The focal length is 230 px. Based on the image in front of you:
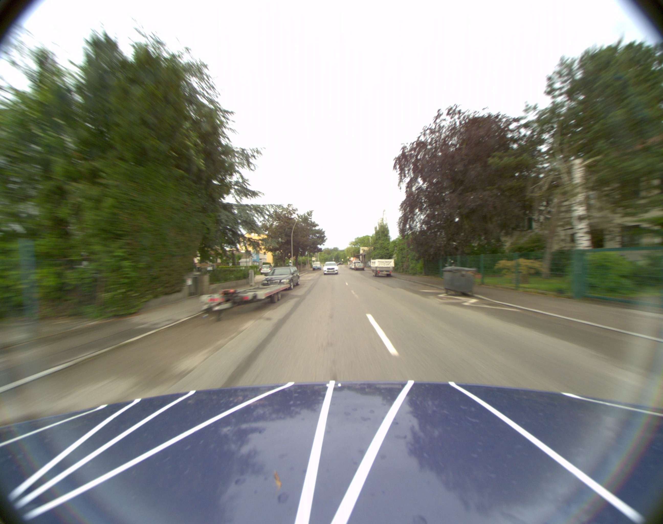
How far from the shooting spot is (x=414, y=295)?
37.7 feet

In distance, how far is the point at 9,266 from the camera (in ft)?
23.5

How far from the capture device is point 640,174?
9938 millimetres

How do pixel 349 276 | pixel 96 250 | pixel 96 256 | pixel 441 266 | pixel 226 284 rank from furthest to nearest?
pixel 349 276 > pixel 441 266 > pixel 226 284 > pixel 96 250 > pixel 96 256

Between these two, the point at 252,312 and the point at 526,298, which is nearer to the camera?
the point at 252,312

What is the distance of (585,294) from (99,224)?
599 inches

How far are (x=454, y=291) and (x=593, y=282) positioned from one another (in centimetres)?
431

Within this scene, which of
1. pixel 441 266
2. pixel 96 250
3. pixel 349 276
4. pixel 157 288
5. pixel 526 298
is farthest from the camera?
pixel 349 276

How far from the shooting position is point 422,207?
66.6ft

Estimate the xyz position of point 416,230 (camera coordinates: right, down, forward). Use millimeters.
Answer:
(6832, -2773, 18910)

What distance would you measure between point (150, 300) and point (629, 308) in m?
15.1

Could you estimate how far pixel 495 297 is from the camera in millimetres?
9876

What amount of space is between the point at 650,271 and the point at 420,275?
14820 millimetres

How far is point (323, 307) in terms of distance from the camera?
8.72m

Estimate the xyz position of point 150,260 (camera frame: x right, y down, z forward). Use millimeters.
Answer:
(-6115, -153, 7796)

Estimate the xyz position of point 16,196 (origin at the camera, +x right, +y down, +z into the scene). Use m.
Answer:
(-9.53, -2.05, 7.02)

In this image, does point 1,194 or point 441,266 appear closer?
point 1,194

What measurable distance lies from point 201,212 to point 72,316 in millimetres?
5954

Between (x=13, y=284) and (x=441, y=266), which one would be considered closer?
(x=13, y=284)

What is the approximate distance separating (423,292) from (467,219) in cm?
795

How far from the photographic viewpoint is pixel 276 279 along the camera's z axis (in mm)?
13567

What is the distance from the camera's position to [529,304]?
27.6 ft

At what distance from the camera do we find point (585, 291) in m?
7.78
